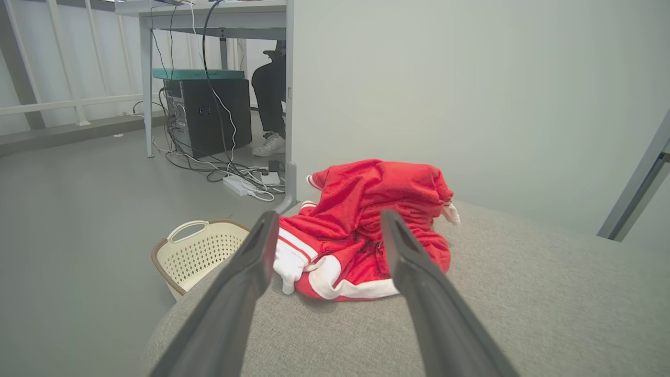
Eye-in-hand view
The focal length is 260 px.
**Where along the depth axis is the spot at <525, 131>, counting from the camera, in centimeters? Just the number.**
63.5

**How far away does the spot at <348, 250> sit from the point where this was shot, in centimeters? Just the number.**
26.7

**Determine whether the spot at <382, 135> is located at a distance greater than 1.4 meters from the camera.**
no

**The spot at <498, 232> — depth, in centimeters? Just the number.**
38.4

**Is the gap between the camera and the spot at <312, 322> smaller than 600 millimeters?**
yes

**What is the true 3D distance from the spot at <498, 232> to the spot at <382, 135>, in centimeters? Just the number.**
48.6

